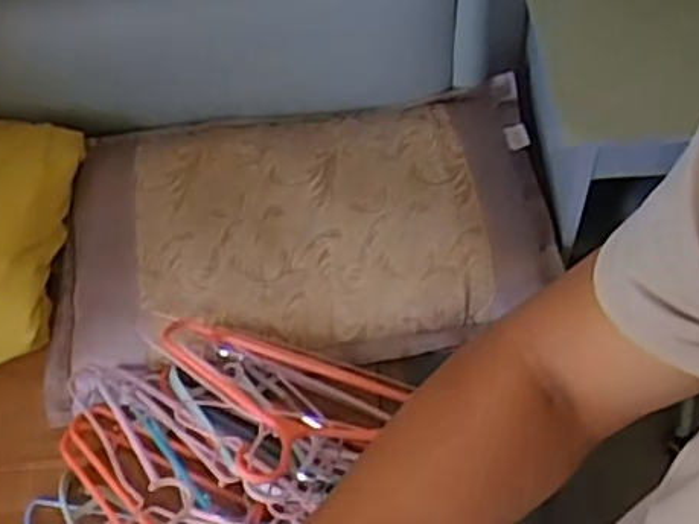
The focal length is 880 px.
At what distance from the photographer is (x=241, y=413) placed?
1.114 metres

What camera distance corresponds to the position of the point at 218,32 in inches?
51.94

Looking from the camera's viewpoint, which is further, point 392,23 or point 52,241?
point 392,23

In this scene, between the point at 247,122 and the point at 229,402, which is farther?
the point at 247,122

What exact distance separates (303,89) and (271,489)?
0.721 meters

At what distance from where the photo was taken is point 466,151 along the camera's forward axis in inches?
51.95

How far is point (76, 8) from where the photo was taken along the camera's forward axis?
4.062 feet

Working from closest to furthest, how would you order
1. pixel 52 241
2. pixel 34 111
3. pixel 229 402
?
pixel 229 402, pixel 52 241, pixel 34 111

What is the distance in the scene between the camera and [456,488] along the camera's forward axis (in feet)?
1.589

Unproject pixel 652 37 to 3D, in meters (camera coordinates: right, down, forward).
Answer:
(0.473, -0.351, 1.355)

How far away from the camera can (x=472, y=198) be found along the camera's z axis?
1.254 meters

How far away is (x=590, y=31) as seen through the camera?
129.8cm

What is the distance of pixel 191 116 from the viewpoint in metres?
1.467

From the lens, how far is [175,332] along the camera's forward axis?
1.180 metres

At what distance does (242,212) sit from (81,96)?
0.335m

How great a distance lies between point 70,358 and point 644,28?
0.972m

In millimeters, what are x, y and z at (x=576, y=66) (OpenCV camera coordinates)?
(350, -302, 1343)

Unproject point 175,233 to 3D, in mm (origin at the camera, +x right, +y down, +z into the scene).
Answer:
(-245, -40, 1259)

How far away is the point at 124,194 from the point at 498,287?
1.808 feet

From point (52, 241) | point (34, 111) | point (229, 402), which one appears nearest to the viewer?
point (229, 402)

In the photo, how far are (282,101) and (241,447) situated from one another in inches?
26.07

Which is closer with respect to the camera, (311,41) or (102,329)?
(102,329)

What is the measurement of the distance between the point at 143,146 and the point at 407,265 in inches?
17.51
